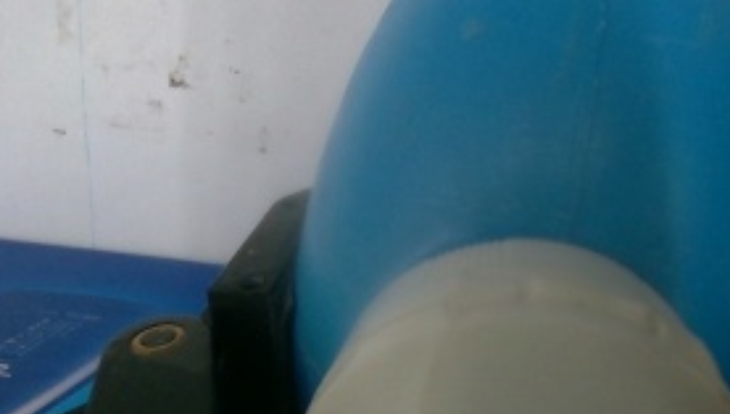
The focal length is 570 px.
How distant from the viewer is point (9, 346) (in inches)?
7.58

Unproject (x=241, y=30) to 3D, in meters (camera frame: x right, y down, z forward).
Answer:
(-0.046, -0.067, 0.221)

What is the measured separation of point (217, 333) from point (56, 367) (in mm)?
126

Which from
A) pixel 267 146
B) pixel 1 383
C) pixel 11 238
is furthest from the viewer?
pixel 11 238

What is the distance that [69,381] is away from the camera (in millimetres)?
178

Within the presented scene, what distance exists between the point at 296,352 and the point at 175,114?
16.9cm

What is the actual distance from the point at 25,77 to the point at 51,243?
0.07 m

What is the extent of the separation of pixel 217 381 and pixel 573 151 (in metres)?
0.05

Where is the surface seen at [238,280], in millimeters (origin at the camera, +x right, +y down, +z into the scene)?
(-18, 11, 86)

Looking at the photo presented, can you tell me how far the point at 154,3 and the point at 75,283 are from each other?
0.362 feet

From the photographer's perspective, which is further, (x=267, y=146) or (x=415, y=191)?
(x=267, y=146)

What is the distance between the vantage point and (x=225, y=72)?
8.88 inches

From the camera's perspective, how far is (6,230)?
10.22 inches

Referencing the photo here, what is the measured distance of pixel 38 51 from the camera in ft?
0.77

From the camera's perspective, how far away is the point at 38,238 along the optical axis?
0.846 feet

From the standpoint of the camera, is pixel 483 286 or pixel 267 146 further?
pixel 267 146

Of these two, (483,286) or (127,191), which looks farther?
(127,191)

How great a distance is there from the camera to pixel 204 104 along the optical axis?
0.754 feet

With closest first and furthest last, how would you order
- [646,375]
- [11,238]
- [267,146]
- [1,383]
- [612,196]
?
[646,375] < [612,196] < [1,383] < [267,146] < [11,238]

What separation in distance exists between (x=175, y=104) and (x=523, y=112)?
0.605ft

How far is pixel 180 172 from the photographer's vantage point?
0.24 metres

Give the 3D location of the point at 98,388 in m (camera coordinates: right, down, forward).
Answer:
(-0.030, 0.021, 0.070)

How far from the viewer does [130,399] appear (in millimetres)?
67
